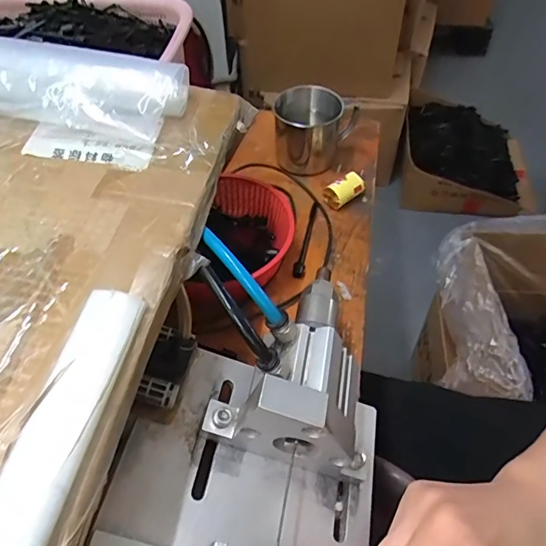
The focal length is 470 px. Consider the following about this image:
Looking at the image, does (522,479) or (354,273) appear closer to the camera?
(522,479)

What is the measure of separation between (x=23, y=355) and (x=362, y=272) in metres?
0.293

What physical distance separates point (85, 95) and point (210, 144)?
8.9cm

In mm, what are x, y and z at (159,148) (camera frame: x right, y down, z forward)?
(-76, -84, 315)

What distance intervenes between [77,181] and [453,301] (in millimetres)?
651

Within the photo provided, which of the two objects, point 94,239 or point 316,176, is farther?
point 316,176

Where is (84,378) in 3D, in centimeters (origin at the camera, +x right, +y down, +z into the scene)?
(-8.1, 4.5, 20.1)

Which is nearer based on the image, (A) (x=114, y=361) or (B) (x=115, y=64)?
(A) (x=114, y=361)

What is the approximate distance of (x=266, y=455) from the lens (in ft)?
0.964

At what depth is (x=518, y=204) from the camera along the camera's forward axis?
1.466m

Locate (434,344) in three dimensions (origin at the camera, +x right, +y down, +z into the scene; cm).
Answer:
(32.5, 14.5, 94.5)

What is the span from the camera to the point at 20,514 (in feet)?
0.558

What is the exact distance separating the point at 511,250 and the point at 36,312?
0.838m

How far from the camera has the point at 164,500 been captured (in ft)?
0.861

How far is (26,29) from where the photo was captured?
18.51 inches

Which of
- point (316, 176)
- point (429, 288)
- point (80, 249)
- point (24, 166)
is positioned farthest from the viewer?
point (429, 288)

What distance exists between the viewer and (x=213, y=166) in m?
0.310

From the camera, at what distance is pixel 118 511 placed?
0.824ft

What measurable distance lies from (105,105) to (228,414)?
8.60 inches

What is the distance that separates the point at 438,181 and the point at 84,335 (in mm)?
1370

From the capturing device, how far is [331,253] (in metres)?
0.448

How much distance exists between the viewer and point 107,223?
0.271 m

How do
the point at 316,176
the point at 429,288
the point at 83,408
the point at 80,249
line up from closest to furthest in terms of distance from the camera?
1. the point at 83,408
2. the point at 80,249
3. the point at 316,176
4. the point at 429,288
